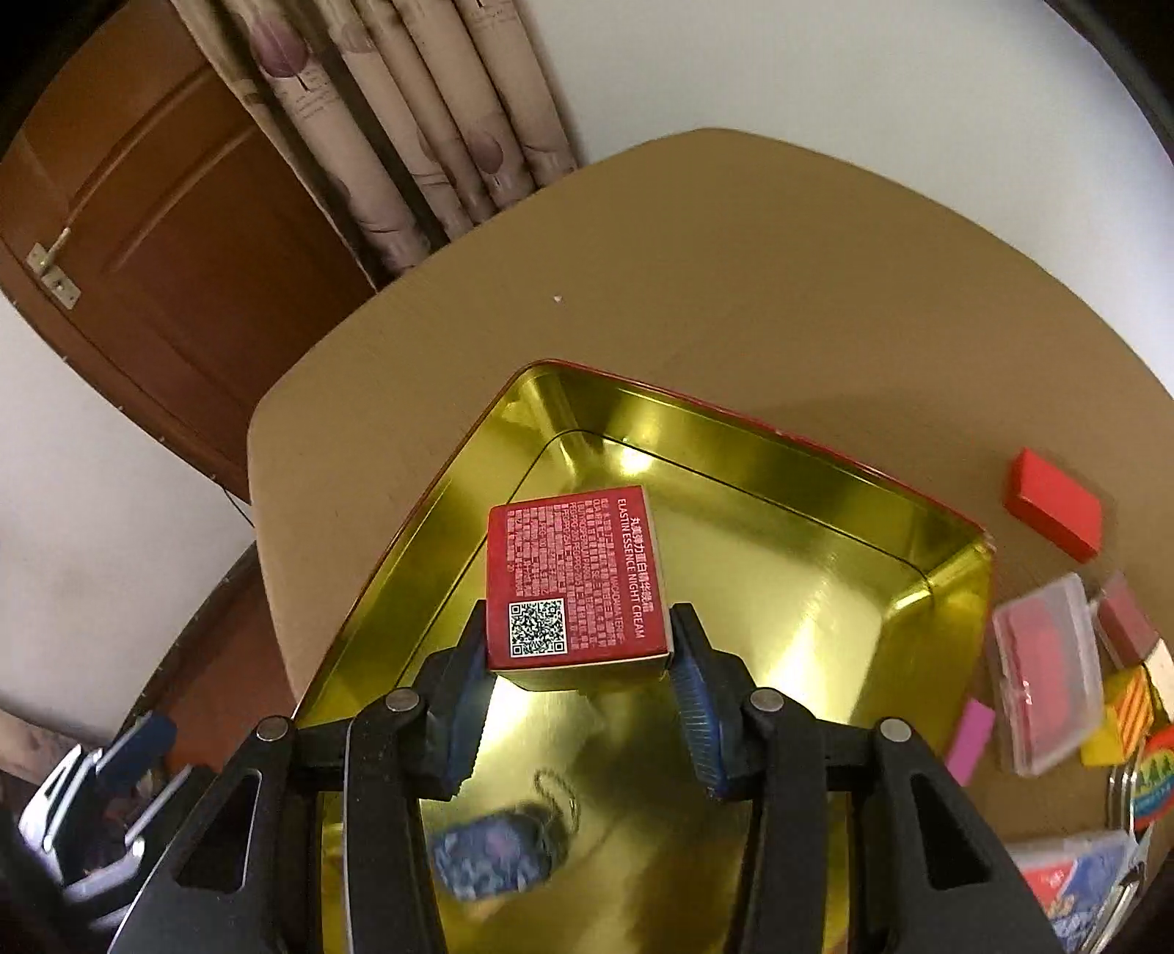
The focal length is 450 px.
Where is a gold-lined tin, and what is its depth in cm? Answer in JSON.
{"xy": [734, 440], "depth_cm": 14.0}
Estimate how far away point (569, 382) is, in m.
0.156
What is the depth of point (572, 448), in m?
0.186
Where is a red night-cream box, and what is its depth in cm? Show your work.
Pixel: (576, 579)
Edge pixels: (487, 588), (656, 573)
Size in pixels = sqrt((656 - 487)^2 + (588 - 573)^2) = 170 px
Real size: about 4.0 cm
Depth = focal length * real size / size in pixels = 450 * 4.0 / 170 = 10.6 cm
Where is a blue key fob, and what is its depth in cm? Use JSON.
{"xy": [491, 856], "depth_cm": 11.1}
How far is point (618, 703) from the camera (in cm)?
14.6
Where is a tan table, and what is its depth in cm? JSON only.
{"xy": [734, 256], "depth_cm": 24.0}
